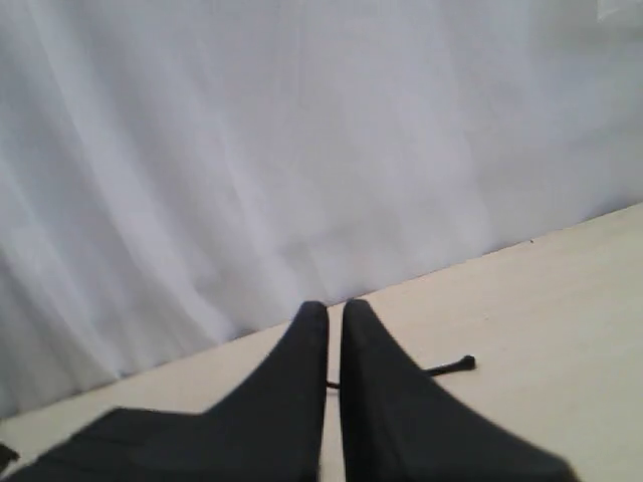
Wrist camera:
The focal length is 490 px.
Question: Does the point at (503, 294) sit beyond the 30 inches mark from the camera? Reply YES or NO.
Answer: NO.

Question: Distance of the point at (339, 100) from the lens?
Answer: Its depth is about 65.5 centimeters.

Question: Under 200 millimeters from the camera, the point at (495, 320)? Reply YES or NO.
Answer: NO.

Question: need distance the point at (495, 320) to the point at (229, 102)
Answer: The distance is about 43.0 centimeters.

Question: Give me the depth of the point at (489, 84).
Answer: 63.9 centimeters from the camera.

